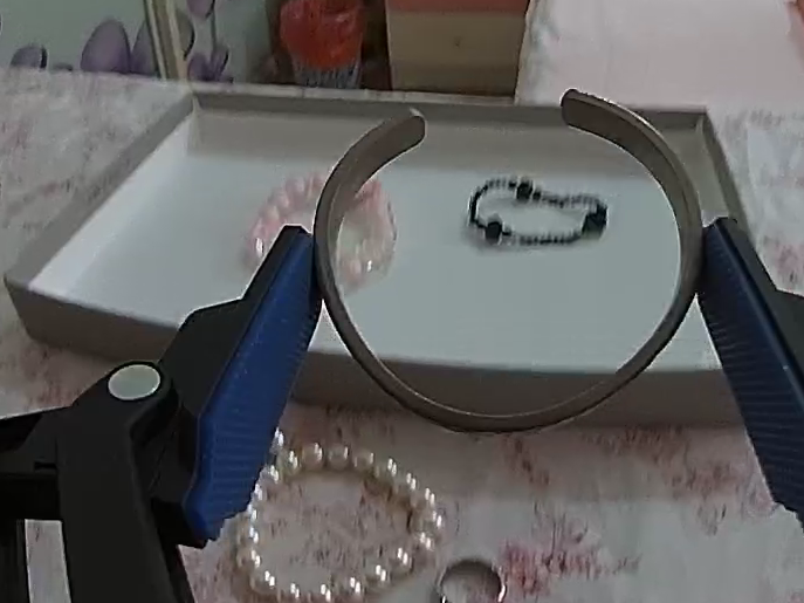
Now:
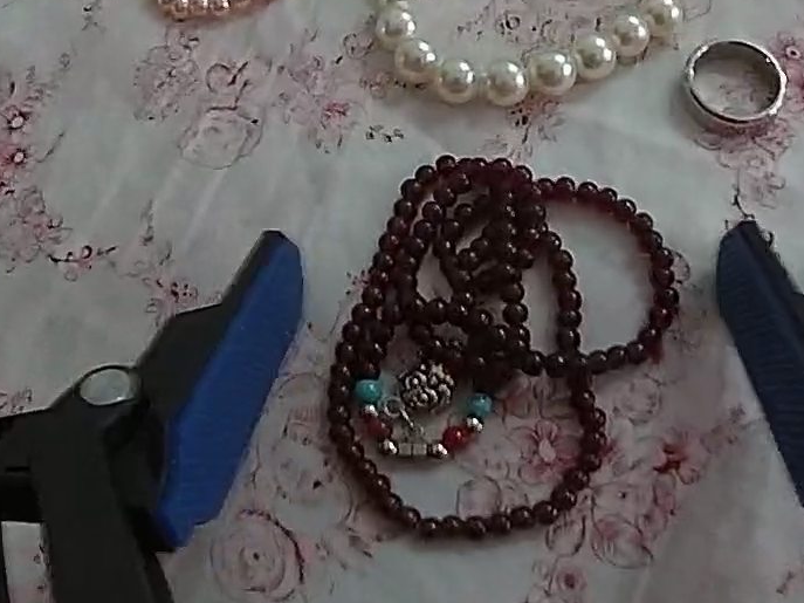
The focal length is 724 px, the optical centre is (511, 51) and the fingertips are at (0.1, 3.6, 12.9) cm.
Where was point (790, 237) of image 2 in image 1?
out of view
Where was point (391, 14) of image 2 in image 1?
[244, 552]
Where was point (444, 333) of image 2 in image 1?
out of view
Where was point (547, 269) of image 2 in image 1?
out of view
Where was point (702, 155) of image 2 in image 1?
out of view
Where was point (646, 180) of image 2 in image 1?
out of view
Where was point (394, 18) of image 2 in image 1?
[247, 554]
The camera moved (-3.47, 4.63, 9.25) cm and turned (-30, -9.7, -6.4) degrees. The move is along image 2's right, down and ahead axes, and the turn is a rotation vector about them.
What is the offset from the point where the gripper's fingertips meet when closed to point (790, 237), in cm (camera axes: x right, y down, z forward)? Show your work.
Same point in image 1: out of view, so can't triangulate
Estimated depth ~ 12.4 cm
Right of the camera ~ 5.2 cm
Down from the camera ~ 3.4 cm
From the fingertips = (right, down, depth) - fingertips = (5.2, 3.4, 12.4) - (0.1, 3.6, 12.9) = (5.1, -0.2, -0.5) cm
Between the fingers? no
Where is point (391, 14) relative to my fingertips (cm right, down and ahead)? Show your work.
Same point in image 1: (244, 552)
Lens distortion: too large to triangulate
Estimated depth ~ 15.1 cm
Right of the camera = (x - centre x) * depth / focal length = (391 - 511) * 15.1 / 724 = -2.5 cm
Down from the camera = (y - centre y) * depth / focal length = (14 - 51) * 15.1 / 724 = -0.8 cm
From the fingertips = (right, down, depth) - fingertips = (-2.5, -0.8, 15.1) - (0.1, 3.6, 12.9) = (-2.6, -4.4, 2.2) cm
Between the fingers? no
